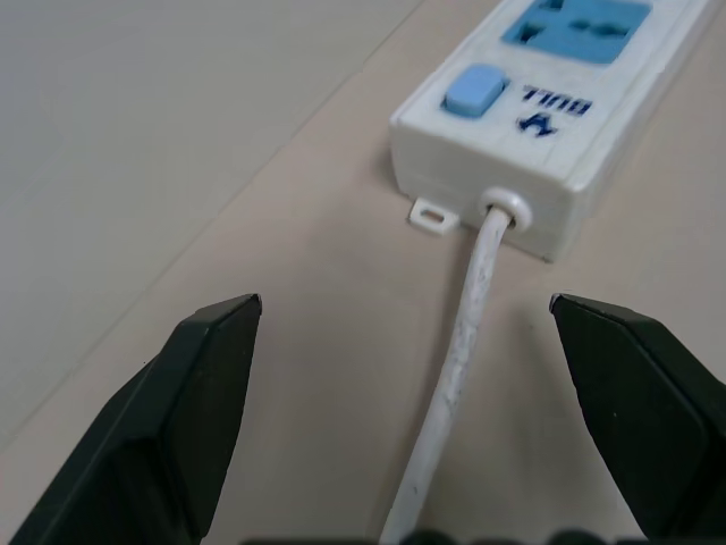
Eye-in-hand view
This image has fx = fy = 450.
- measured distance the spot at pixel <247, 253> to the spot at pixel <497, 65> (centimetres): 10
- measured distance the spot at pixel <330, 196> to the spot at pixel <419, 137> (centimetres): 5
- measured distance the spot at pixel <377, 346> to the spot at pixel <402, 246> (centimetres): 4
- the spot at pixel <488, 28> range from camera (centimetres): 14
